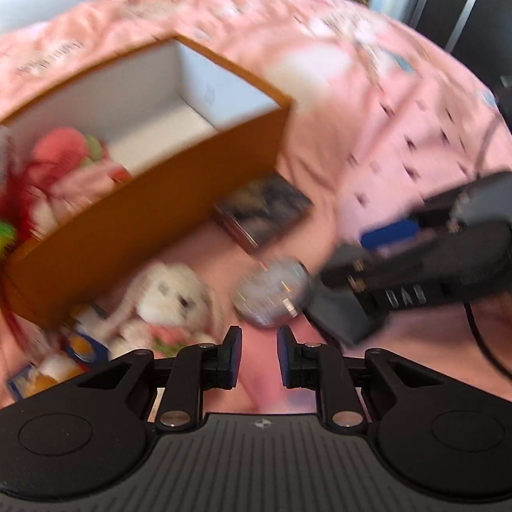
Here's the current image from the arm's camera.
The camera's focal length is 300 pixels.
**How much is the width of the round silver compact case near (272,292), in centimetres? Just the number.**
6.8

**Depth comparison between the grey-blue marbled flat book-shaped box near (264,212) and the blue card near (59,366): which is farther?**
grey-blue marbled flat book-shaped box

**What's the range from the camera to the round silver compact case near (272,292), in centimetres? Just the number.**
24.4

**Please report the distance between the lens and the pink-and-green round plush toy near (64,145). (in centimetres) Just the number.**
25.5

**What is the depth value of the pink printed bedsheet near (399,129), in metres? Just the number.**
0.265

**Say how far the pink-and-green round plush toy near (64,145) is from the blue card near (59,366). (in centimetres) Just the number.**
23.5

